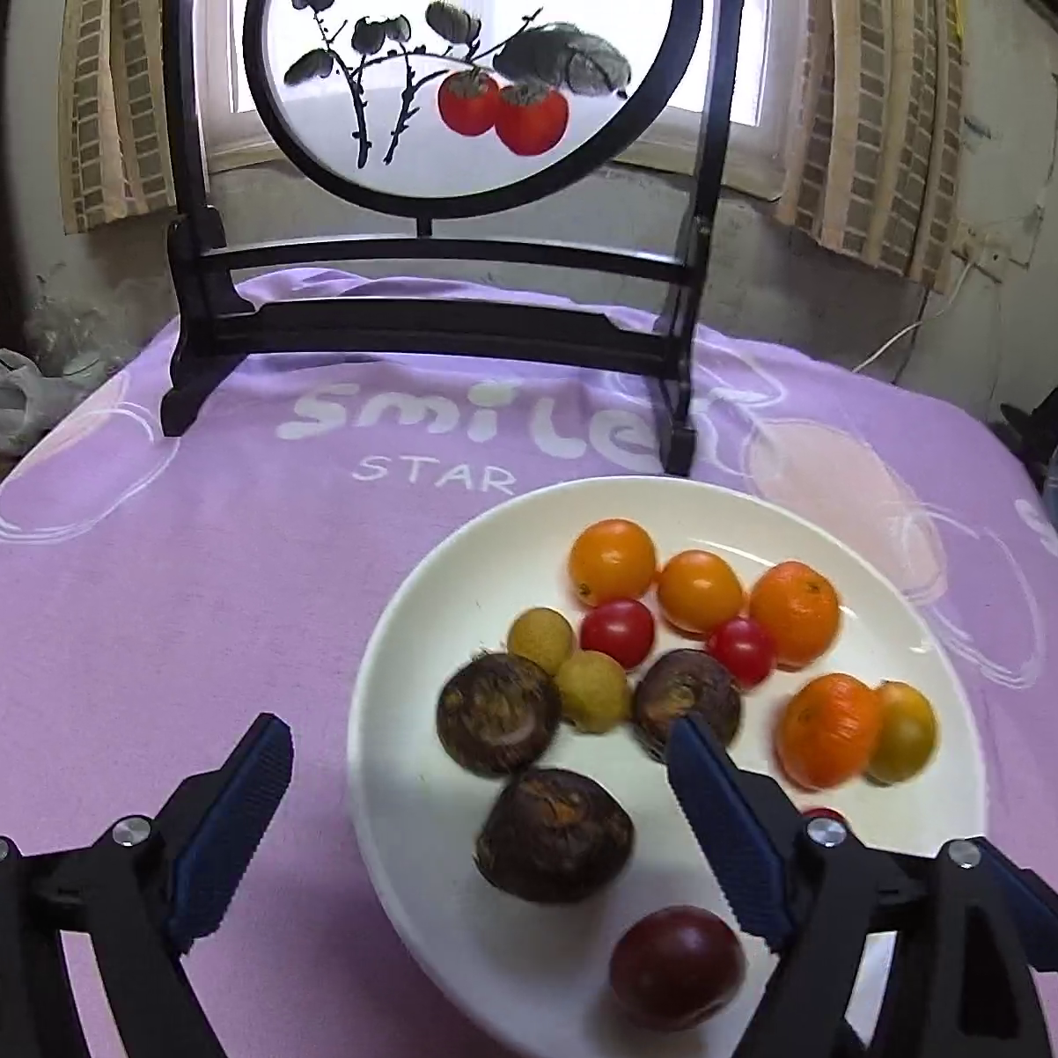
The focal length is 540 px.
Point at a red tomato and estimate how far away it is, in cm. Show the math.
Location: (620, 629)
Edge pixels: (586, 614), (652, 644)
Size in pixels = √((652 − 586)² + (644 − 614)²) = 72 px
Real size ≈ 2.8 cm
Distance from the camera = focal length × real size / size in pixels = 540 × 2.8 / 72 = 21.0 cm
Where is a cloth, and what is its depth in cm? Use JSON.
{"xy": [141, 593], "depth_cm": 22.8}
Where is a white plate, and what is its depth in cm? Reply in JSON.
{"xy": [522, 967], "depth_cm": 13.1}
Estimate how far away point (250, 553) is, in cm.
24.7
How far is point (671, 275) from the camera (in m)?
0.281
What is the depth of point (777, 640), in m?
0.198
